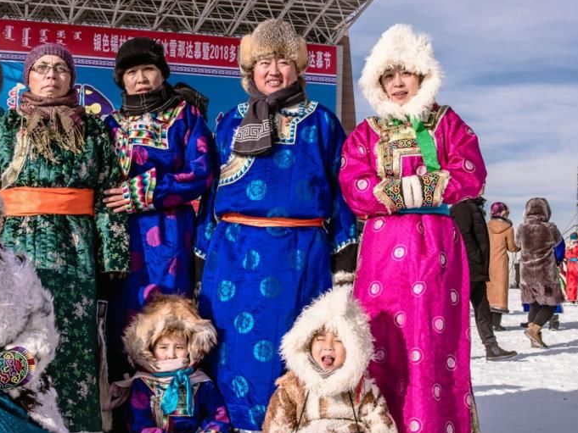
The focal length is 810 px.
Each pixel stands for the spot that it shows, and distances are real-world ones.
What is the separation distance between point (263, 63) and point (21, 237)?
1046mm

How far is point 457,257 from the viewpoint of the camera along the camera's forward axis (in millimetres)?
2702

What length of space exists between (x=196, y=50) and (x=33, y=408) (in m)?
13.2

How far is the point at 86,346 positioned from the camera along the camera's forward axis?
265 centimetres

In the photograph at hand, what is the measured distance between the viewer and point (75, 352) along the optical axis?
2616mm

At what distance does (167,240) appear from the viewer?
9.52ft

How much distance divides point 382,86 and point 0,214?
135 centimetres

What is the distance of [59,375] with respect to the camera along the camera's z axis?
2578mm

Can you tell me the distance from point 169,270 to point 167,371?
38 centimetres

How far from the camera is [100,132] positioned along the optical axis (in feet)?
9.37

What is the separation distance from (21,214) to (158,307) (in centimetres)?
55

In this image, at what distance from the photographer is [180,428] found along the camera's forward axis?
2644mm

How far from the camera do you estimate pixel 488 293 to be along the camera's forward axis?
832 centimetres

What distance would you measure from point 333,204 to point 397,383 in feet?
2.19

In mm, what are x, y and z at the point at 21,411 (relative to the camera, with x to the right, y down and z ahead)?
(-726, 531, 2158)

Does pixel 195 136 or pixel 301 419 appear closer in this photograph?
pixel 301 419

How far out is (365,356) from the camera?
2.43m

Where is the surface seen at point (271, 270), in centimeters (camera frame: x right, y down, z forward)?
(-6, 18, 274)

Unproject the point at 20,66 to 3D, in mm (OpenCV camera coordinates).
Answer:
(-4713, -2642, 13957)
